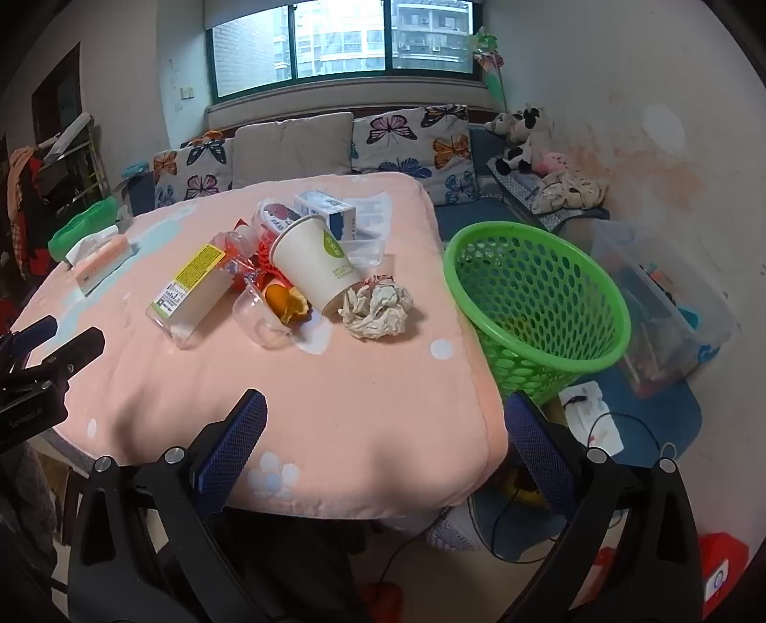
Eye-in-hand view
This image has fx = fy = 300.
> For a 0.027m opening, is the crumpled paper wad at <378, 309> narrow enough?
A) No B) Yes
A
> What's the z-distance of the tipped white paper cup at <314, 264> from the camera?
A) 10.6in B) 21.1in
A
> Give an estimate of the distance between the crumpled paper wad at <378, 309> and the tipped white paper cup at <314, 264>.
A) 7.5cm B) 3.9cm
A
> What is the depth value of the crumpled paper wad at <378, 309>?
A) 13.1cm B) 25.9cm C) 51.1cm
B
